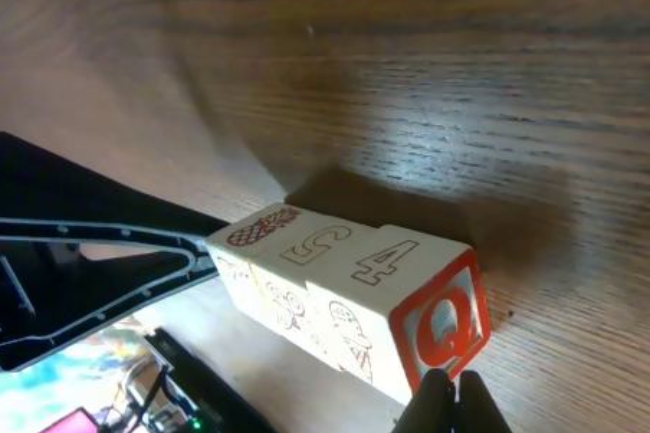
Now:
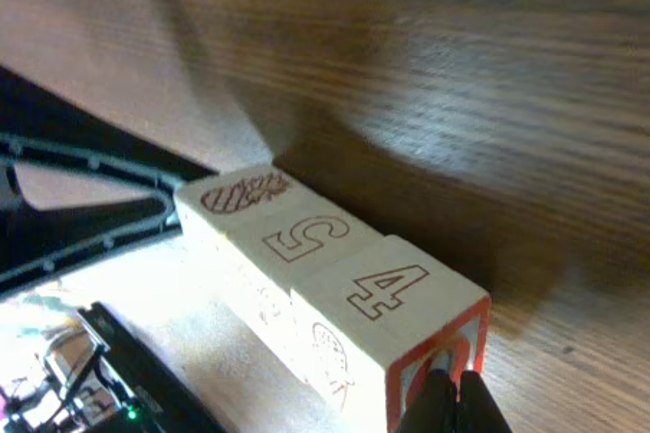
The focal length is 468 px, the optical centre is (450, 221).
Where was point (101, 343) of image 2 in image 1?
[165, 363]
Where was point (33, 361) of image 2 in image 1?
[117, 390]
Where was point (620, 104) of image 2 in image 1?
[496, 99]
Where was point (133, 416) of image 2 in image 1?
[197, 426]
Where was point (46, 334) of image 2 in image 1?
[126, 365]
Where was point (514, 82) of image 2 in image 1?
[421, 92]
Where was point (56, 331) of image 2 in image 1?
[134, 361]
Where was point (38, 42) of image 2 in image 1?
[81, 104]
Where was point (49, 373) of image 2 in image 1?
[131, 400]
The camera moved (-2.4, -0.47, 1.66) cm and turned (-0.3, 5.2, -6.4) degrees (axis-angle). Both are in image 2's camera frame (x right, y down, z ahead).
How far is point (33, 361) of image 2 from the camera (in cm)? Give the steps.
In image 1: (117, 390)
Lens distortion: small
With the camera's turn undone = (117, 390) rotated by (0.3, -5.2, 6.4) degrees = (31, 356)
Shift in y = 356 - 361 = -5 px, too small to triangulate
Depth ≈ 195.5 cm
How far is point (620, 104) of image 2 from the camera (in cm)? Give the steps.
In image 1: (496, 99)
Lens distortion: small
With the camera's turn undone = (496, 99) rotated by (0.3, -5.2, 6.4) degrees = (467, 101)
Shift in x = 467 - 620 = -153 px
Pixels from centre = 467 - 450 = 17 px
Depth = (focal length * move right - pixels from centre * move ahead) / shift = (468 * (-2.4) - 17 * 1.66) / (-153) = (-1123.2 - 28.22) / (-153) = -1151.42 / (-153) = 7.5 cm
